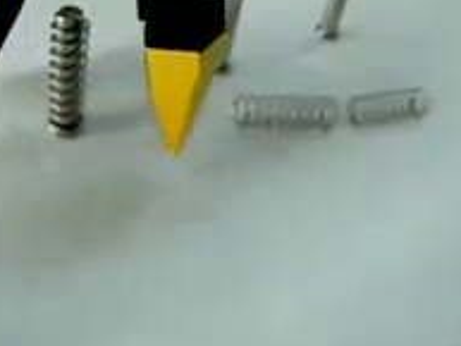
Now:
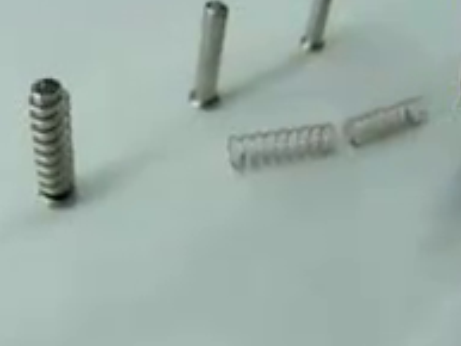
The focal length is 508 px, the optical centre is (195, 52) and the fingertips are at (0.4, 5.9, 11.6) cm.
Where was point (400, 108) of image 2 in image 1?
[404, 96]
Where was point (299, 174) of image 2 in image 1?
[300, 141]
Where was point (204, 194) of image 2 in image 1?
[206, 144]
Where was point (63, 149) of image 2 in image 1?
[77, 78]
